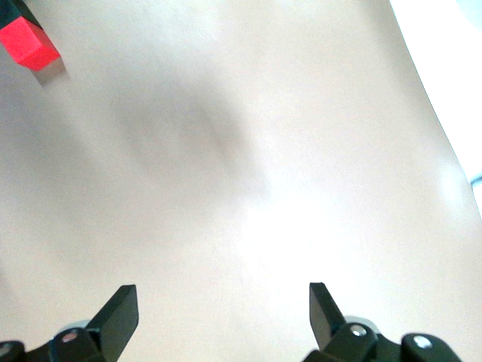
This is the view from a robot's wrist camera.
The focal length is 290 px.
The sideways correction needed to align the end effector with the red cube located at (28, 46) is 8.4in to the left.
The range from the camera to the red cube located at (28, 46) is 12.0in.
